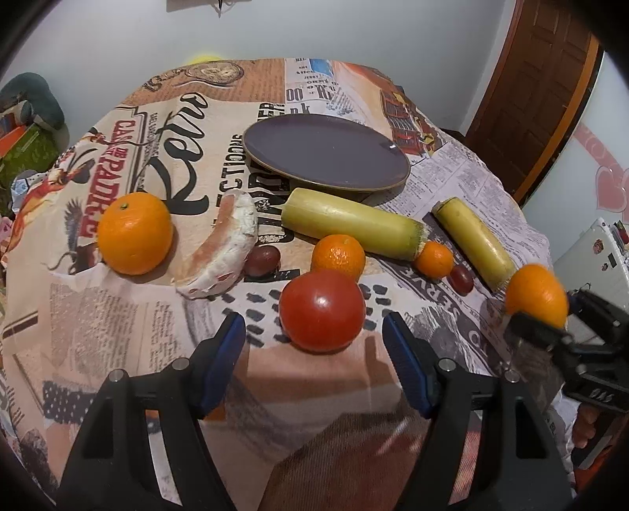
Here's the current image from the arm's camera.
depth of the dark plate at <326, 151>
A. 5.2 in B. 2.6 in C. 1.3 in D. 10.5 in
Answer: D
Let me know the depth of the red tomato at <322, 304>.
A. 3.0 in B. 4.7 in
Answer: B
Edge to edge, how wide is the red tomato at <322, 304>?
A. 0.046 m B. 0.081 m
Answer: A
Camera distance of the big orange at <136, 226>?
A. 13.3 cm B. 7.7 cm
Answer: A
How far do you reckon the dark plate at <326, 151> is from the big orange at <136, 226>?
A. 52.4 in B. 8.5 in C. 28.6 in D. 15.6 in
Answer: B
